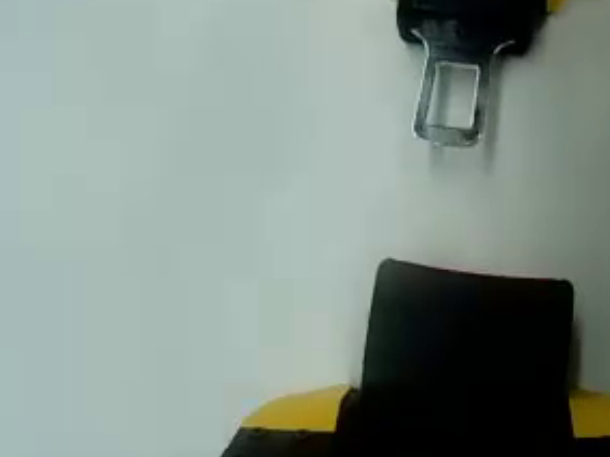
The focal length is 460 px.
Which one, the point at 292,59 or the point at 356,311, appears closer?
the point at 356,311

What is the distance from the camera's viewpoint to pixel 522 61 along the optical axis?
0.140 metres

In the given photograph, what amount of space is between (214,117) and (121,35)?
0.281 ft

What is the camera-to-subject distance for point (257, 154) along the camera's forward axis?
0.162 meters

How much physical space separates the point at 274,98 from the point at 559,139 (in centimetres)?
10.3

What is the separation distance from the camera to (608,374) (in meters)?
0.110

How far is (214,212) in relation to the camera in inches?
6.36

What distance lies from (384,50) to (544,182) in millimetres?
75

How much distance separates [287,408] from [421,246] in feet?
0.213

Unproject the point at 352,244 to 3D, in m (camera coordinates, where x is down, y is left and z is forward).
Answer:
(0.005, -0.015, 0.143)

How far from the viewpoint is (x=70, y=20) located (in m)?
0.226

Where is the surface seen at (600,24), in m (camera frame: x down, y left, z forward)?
(-0.077, -0.108, 0.133)

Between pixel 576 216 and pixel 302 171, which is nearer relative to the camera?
pixel 576 216

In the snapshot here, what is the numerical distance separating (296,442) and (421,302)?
0.137 feet

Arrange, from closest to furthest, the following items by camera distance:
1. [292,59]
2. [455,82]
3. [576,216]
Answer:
[576,216]
[455,82]
[292,59]

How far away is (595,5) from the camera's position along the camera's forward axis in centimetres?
13.5

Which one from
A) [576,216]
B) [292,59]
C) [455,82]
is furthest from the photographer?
[292,59]

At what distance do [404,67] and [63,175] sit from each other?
0.520 feet

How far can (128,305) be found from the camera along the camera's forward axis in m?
0.165

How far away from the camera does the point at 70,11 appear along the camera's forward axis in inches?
9.02

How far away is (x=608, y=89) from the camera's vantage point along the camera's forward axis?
127mm

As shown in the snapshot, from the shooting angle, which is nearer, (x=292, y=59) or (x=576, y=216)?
(x=576, y=216)

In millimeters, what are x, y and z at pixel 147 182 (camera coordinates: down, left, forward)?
(-16, 63, 174)
